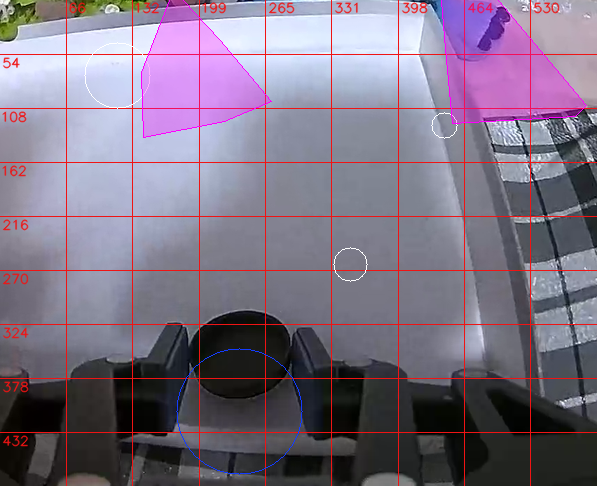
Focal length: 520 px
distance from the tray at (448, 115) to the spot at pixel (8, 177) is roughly 0.216 m
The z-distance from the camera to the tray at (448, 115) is 0.231 m.
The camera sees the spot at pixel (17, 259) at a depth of 0.202 m.
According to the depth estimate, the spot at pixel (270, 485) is 0.059 m from the camera.
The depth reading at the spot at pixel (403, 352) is 0.177 m.
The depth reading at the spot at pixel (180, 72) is 0.269 m.
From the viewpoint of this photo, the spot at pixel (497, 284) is 0.171 m away.
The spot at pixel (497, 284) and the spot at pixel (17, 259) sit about 0.192 m from each other.
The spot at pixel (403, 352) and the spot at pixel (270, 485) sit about 0.125 m from each other.
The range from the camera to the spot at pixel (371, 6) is 0.261 m.
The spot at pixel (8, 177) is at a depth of 0.229 m.
